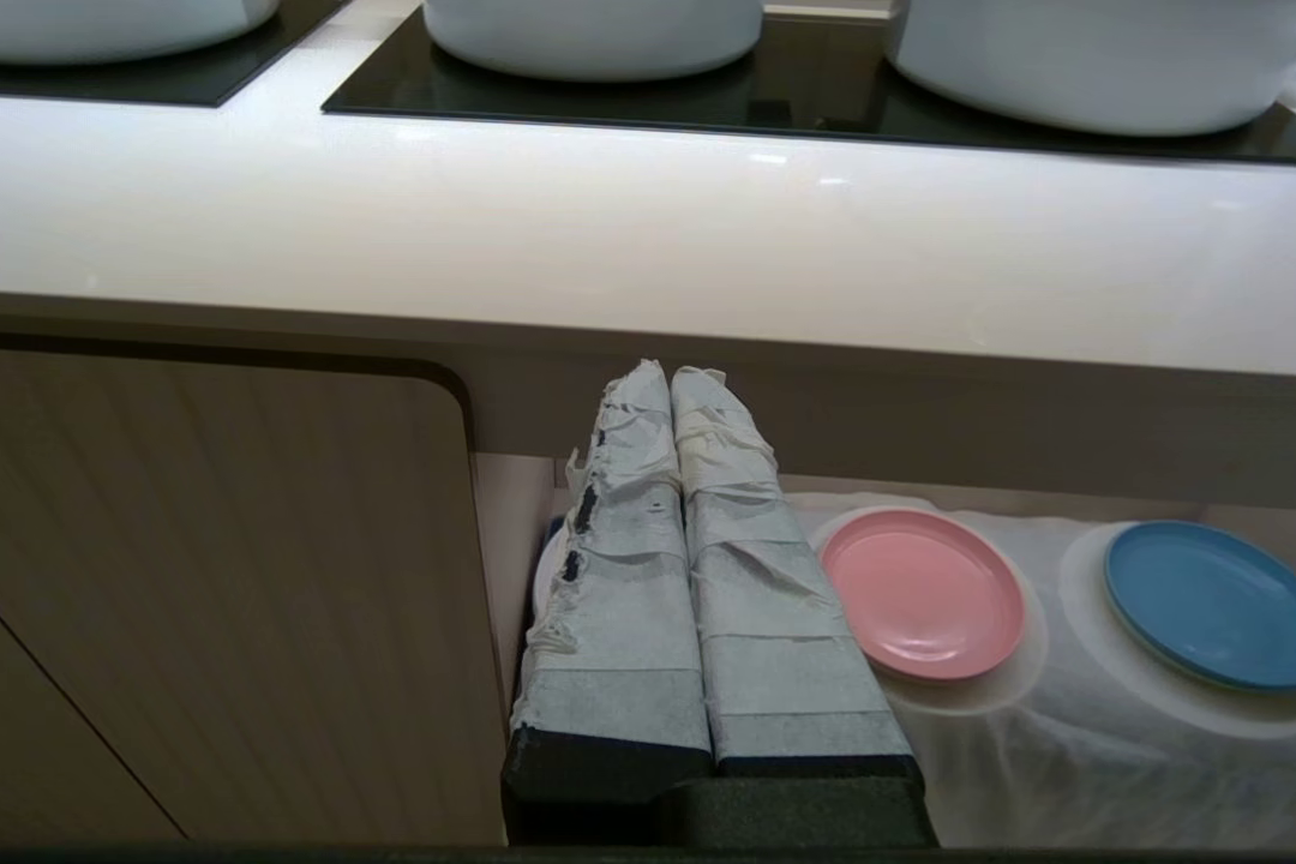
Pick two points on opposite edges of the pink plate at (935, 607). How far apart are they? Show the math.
Real size ≈ 19.4 cm
Edges: (893, 509), (965, 678)
Apparent size = √((965 − 893)² + (678 − 509)²) = 184 px
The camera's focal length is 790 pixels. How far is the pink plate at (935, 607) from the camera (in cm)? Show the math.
Distance from the camera = focal length × real size ÷ apparent size = 790 × 19.4 ÷ 184 = 83.3 cm
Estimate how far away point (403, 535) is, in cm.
53.2
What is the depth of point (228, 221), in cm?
49.1
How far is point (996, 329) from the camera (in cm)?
42.8
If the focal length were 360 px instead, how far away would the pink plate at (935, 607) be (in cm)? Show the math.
Distance from the camera = focal length × real size ÷ apparent size = 360 × 19.4 ÷ 184 = 38.0 cm
